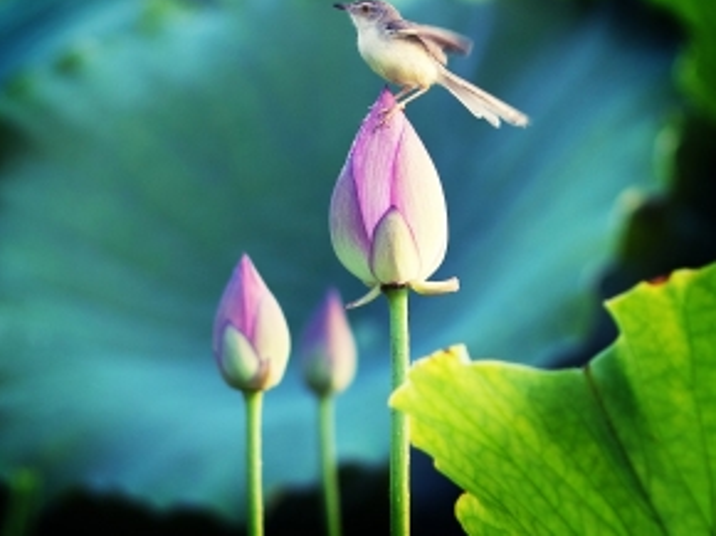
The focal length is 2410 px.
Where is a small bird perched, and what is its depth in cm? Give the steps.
Position in the image: (420, 60)
Opposite edges: (337, 3), (524, 124)
Span in pixels = sqrt((524 - 337)**2 + (124 - 3)**2) = 223 px
Real span ~ 12.6 cm
Distance from the camera = focal length * real span / span in pixels = 2410 * 12.6 / 223 = 136.2 cm
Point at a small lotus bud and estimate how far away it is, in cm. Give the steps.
Position in the image: (250, 332)
Opposite edges: (243, 255), (255, 391)
Span in pixels = sqrt((255 - 243)**2 + (391 - 255)**2) = 137 px
Real span ~ 7.7 cm
Distance from the camera = focal length * real span / span in pixels = 2410 * 7.7 / 137 = 135.5 cm
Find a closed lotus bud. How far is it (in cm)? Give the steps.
Position in the image: (391, 206)
Opposite edges: (381, 92), (398, 285)
Span in pixels = sqrt((398 - 381)**2 + (285 - 92)**2) = 194 px
Real span ~ 10.3 cm
Distance from the camera = focal length * real span / span in pixels = 2410 * 10.3 / 194 = 128.0 cm
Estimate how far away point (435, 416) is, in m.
1.341
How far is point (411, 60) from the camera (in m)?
1.351
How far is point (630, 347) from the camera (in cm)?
136.7
